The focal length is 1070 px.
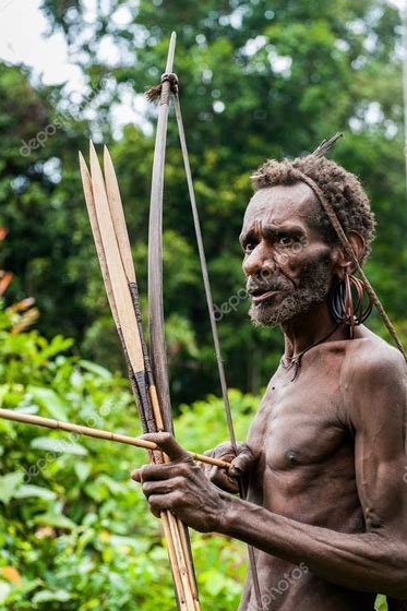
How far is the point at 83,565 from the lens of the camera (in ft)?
14.1

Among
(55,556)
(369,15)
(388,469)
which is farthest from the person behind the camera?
(369,15)

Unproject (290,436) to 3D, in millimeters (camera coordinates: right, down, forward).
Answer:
(191, 288, 2334)

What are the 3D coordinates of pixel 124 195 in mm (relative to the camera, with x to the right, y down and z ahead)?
(-1421, -1984, 19364)

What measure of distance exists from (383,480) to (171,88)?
106cm

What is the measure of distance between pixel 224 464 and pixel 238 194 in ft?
57.7

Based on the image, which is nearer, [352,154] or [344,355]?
[344,355]

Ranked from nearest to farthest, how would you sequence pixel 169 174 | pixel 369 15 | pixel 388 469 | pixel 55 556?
1. pixel 388 469
2. pixel 55 556
3. pixel 169 174
4. pixel 369 15

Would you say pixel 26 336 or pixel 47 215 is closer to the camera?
pixel 26 336

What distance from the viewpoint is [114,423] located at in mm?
5363

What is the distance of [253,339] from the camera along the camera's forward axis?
19.7 m

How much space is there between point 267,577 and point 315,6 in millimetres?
21100

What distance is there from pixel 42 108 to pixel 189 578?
61.0 ft

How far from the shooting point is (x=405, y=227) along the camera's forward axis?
23.0 meters

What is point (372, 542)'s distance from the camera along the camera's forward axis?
2.13 meters

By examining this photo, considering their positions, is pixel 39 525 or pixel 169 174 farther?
pixel 169 174

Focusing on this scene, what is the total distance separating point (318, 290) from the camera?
2374mm

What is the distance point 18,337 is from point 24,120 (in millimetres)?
15877

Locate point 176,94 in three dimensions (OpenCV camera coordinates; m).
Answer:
(-0.07, -0.51, 2.59)

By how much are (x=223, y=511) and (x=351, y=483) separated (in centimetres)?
34

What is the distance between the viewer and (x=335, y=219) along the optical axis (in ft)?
7.85

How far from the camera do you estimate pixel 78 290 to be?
19.9 m

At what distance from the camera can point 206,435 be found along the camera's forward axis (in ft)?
25.8
